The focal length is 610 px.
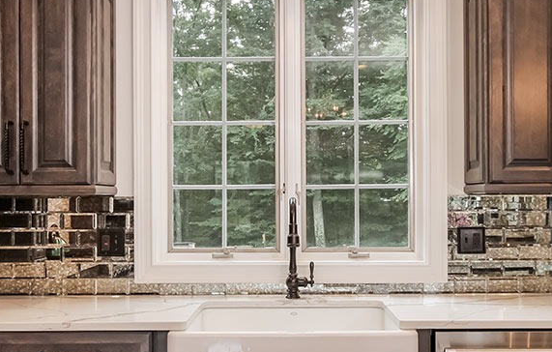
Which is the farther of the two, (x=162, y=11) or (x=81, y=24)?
(x=162, y=11)

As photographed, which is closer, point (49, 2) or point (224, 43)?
point (49, 2)

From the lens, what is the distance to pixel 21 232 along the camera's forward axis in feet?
9.01

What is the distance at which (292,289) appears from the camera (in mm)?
2586

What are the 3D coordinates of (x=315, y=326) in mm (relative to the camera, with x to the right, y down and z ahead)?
(169, 639, 2557)

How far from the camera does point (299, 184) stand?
281 centimetres

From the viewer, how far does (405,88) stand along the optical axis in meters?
2.85

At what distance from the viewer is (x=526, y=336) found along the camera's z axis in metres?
2.08

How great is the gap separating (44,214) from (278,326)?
45.5 inches

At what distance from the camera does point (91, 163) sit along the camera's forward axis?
7.95ft

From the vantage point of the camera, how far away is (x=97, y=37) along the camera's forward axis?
8.10ft

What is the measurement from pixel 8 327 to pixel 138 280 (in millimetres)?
698

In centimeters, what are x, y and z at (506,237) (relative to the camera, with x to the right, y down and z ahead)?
(103, 28, 268)

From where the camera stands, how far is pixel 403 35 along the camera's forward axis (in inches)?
112

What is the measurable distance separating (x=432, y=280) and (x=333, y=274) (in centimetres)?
45

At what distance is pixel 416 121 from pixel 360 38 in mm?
473

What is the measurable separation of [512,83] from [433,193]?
0.60 meters

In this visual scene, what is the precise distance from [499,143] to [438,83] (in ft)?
1.54

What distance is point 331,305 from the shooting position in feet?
8.28

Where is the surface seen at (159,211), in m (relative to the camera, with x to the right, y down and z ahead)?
(-0.53, 0.16, 2.81)
